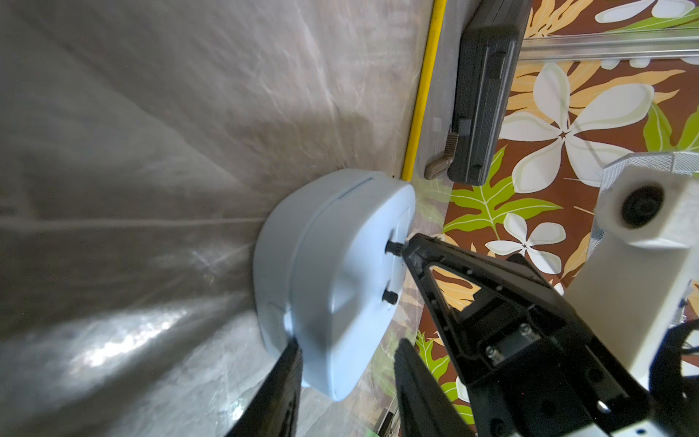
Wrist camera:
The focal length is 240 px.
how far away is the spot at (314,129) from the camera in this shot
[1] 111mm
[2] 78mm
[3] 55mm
1
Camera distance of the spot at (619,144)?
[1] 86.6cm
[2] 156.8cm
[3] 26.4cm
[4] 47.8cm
4
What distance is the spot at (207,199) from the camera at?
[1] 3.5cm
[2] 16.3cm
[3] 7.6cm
3
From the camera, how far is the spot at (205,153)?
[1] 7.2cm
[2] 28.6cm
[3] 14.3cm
1
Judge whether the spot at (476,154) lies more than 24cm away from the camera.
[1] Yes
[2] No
1
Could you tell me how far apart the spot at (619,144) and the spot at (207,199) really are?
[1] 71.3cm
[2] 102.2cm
1
